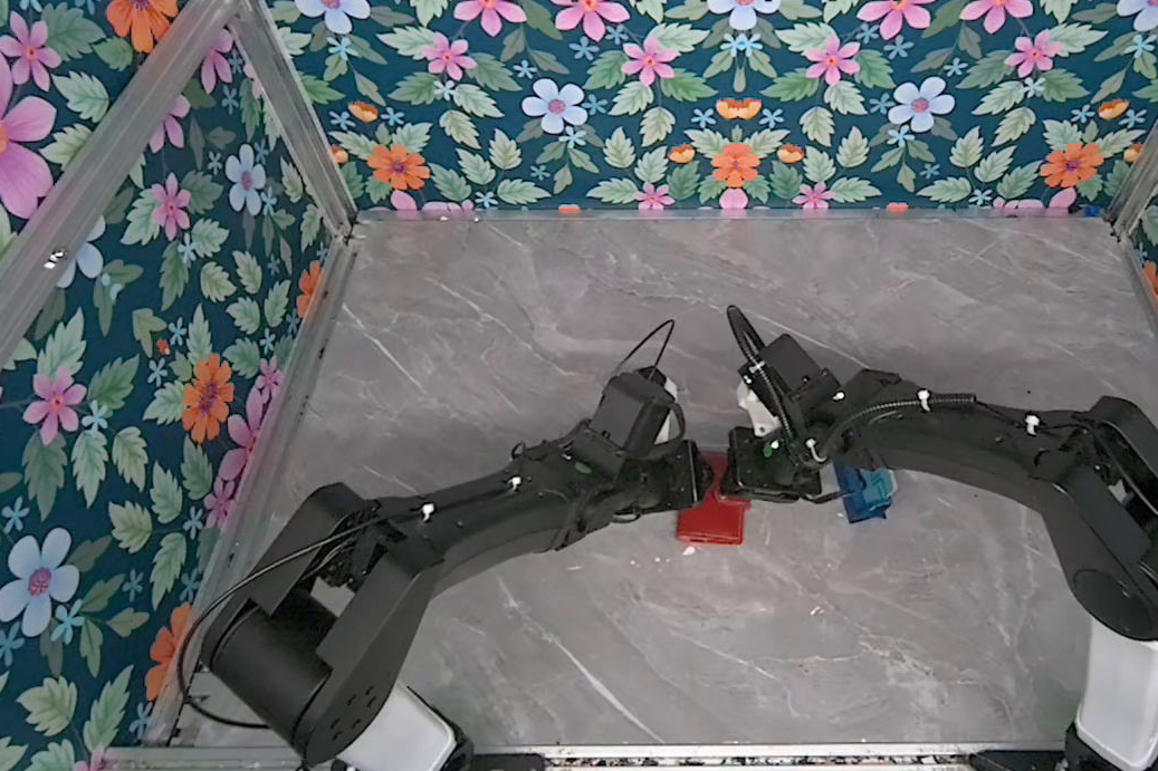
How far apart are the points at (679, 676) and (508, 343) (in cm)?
47.7
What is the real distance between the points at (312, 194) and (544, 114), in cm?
37.5
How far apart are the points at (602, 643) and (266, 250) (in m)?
0.68
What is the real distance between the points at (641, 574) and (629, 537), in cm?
4.4
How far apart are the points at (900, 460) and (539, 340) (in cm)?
58.0
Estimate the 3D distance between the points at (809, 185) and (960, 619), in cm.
63.5
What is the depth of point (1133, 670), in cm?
57.3
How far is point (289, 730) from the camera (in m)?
0.44
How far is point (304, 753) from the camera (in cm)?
44.7
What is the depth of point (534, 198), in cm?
125.0
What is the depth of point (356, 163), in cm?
120.6
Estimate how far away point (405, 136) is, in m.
1.16
